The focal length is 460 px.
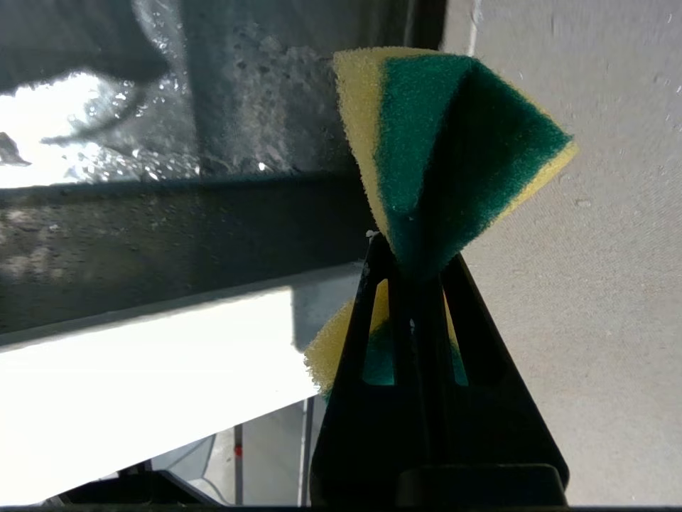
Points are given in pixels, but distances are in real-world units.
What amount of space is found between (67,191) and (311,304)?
0.24 metres

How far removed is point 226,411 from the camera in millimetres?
315

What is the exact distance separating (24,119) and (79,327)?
0.23 metres

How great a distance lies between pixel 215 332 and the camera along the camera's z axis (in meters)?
0.29

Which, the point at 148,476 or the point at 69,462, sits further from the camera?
the point at 148,476

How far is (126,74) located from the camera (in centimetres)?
41.2

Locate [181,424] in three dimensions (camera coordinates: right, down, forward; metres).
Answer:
(-0.101, 0.106, 0.297)

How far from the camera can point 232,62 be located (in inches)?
18.07

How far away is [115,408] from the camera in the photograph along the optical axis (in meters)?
0.27

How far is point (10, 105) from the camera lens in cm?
37.3

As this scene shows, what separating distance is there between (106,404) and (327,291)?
14.9 cm

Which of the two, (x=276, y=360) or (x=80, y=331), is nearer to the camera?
(x=80, y=331)

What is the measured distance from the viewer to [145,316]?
25.9 centimetres

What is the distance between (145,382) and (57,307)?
0.06 metres

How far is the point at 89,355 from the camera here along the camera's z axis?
0.25 m

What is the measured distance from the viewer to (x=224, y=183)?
0.48 m

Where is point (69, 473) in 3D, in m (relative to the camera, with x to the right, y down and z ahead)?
(-0.152, 0.122, 0.265)

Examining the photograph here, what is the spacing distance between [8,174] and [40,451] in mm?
240

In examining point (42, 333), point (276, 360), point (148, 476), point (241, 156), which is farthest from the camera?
point (148, 476)

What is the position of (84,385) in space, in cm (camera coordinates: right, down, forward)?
(-13.6, 6.9, 25.3)

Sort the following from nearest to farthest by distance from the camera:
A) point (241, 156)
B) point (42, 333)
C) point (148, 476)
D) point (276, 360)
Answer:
point (42, 333), point (276, 360), point (241, 156), point (148, 476)

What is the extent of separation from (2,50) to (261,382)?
314 mm

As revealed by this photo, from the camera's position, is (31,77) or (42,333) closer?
(42,333)
